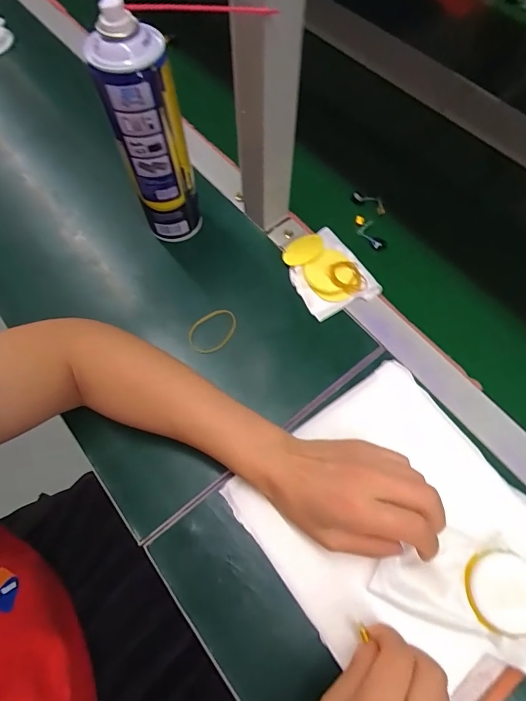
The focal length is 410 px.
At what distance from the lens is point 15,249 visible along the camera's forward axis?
0.497 meters

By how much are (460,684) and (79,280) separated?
0.533 m

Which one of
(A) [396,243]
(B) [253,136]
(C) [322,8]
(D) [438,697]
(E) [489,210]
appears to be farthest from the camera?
(E) [489,210]

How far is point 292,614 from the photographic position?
13.11 inches

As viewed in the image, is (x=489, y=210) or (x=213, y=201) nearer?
(x=213, y=201)

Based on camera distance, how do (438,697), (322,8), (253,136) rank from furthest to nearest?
1. (322,8)
2. (253,136)
3. (438,697)

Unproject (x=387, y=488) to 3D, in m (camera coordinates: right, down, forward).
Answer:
(0.092, 0.101, 0.298)

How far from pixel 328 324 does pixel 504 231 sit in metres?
0.664

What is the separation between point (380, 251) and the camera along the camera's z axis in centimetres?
50.6

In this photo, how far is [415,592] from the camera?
32.3 centimetres

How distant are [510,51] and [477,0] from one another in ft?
0.637

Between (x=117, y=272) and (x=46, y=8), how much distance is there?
59.8cm

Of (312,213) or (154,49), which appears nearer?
(154,49)

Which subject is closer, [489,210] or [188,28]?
[188,28]

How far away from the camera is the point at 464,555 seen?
0.330 metres

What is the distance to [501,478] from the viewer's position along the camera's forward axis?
36.9 cm

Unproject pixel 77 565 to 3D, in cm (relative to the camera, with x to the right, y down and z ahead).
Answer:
(-18.9, 21.9, 41.4)

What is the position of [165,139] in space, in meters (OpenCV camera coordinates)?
(-0.090, -0.197, 0.378)

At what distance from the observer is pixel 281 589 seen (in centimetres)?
34.1

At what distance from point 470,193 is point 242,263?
0.675m

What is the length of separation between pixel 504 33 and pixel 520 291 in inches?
32.91

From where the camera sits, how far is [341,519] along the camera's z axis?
0.958 ft

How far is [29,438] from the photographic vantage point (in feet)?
2.178
